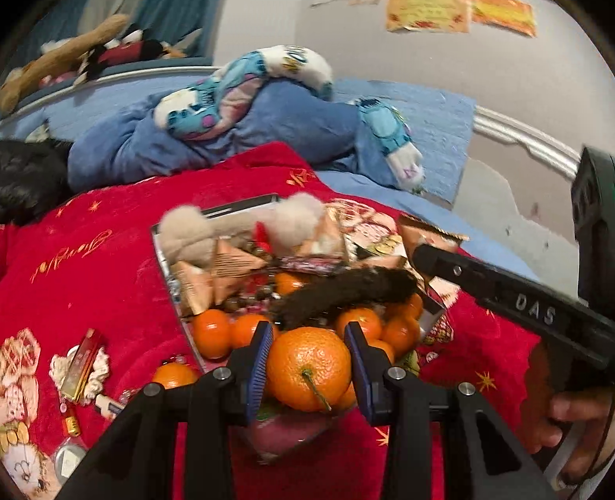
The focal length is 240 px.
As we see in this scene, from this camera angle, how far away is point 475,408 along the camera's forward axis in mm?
49

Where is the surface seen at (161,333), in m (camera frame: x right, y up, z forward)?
(-0.147, -0.081, 0.199)

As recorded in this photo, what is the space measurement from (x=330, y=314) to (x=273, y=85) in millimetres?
662

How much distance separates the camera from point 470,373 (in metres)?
0.18

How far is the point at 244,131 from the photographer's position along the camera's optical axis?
603 mm

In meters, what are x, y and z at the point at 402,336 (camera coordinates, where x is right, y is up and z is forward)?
(0.081, -0.072, 0.182)

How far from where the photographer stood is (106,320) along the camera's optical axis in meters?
0.19

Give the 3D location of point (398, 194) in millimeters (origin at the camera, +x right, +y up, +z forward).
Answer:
(245, 153, 609)

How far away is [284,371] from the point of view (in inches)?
3.59

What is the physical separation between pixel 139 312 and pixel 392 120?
0.76 metres

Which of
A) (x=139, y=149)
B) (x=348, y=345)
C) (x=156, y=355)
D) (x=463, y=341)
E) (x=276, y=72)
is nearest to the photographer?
(x=348, y=345)

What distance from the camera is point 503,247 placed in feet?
1.50

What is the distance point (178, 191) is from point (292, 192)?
0.25 meters

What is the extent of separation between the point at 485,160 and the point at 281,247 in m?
0.74

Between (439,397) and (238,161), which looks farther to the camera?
(238,161)

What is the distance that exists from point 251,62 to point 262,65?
3.6cm

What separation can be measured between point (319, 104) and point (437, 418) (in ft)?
2.37

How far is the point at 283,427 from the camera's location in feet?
0.45

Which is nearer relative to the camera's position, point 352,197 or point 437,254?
point 437,254

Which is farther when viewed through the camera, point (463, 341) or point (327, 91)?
point (327, 91)

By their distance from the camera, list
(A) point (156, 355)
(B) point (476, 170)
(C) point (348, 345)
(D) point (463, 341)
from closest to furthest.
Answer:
(C) point (348, 345) → (A) point (156, 355) → (D) point (463, 341) → (B) point (476, 170)

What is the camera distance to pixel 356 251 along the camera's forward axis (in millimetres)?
287

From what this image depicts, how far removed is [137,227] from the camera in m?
0.35
